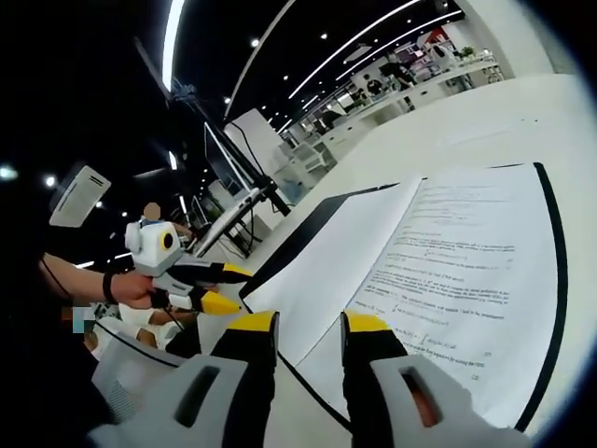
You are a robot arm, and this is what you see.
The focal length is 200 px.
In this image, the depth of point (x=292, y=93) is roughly 468 cm.
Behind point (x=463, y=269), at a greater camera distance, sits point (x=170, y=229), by 12 cm.
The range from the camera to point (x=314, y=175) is 345 cm.
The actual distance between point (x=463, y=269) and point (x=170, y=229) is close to 35 cm.
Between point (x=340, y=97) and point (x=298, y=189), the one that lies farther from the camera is point (x=340, y=97).
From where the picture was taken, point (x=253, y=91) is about 375 cm away.
